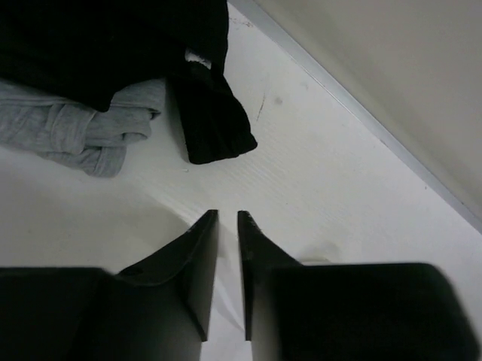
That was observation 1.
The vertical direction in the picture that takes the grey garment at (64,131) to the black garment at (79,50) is up.
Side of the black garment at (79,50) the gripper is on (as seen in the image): right
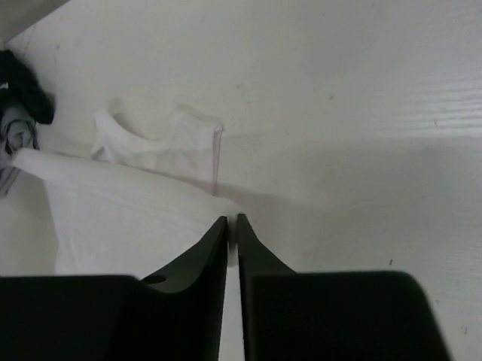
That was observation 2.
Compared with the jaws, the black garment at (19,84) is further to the left in the image.
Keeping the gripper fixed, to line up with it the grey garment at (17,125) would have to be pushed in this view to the right.
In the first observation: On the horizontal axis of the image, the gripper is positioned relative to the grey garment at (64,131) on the right.
